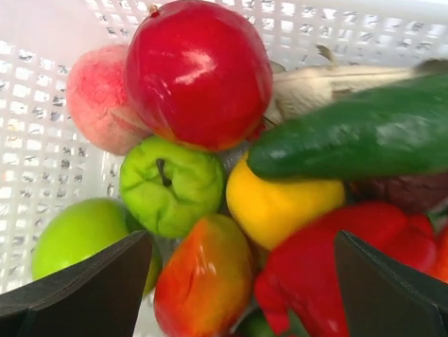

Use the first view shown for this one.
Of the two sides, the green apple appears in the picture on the left.
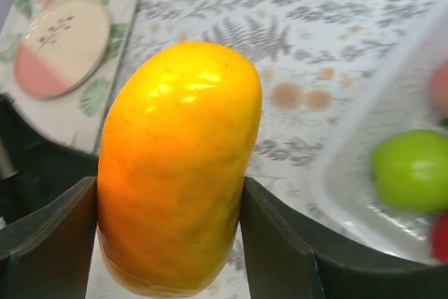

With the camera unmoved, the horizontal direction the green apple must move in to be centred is left.
